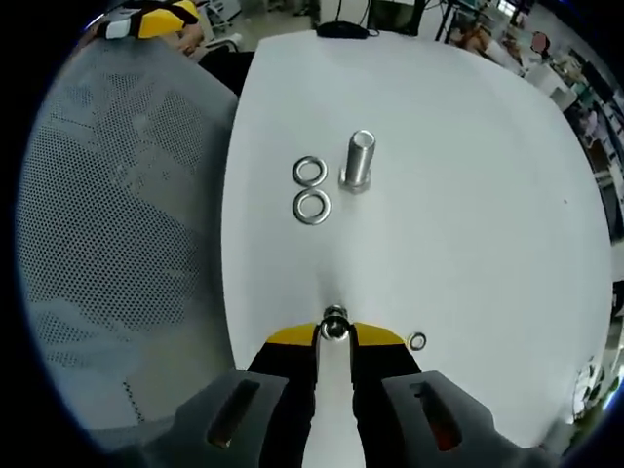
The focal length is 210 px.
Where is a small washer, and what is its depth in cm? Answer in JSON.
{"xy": [308, 160], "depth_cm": 20.8}
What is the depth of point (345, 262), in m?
0.184
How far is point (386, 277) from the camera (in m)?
0.181
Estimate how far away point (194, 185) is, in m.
0.198
